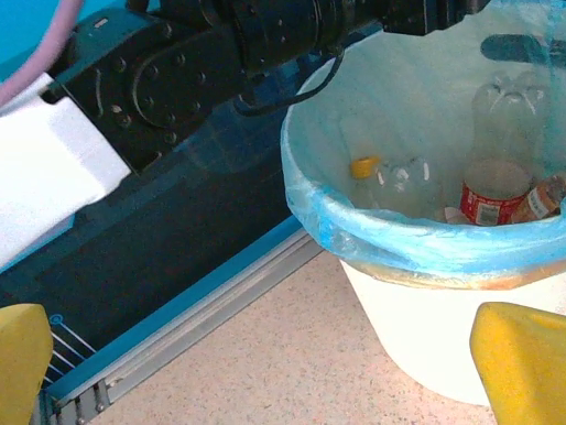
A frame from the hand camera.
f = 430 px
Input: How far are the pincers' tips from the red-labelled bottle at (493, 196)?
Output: 0.428 m
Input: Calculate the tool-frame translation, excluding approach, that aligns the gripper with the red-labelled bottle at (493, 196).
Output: 0.246 m to the right, then 0.152 m down
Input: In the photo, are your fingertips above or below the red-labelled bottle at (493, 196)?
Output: below
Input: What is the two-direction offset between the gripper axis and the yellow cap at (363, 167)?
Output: 0.110 m to the right, then 0.123 m down
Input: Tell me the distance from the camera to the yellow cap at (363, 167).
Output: 0.437 m
